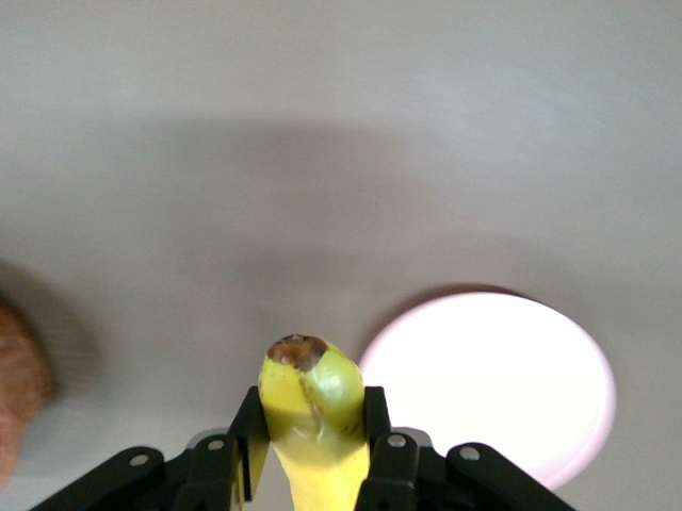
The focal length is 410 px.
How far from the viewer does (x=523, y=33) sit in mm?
270

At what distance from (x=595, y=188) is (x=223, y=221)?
0.282m

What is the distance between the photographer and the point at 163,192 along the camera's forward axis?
33.1 centimetres

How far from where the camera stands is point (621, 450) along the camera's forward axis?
357mm

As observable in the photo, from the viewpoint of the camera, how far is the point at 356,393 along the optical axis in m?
0.141

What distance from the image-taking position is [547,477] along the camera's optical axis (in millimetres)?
351

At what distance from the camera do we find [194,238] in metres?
0.341

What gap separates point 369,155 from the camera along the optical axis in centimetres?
30.5

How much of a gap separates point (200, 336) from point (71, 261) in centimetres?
13.1

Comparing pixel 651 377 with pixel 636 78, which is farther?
pixel 651 377

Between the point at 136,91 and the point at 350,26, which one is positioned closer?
the point at 350,26

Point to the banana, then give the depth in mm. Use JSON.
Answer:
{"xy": [311, 409], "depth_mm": 131}

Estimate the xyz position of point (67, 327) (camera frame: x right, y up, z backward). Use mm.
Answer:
(-258, -66, -382)

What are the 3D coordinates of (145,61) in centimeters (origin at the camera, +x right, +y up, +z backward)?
(-14.6, 14.5, -30.2)

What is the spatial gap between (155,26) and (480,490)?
13.42 inches

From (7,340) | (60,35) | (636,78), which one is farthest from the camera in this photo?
(7,340)

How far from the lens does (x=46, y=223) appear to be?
35.1 cm

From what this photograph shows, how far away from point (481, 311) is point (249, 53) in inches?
10.16

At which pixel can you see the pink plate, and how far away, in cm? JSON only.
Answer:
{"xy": [501, 384], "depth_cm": 34.1}
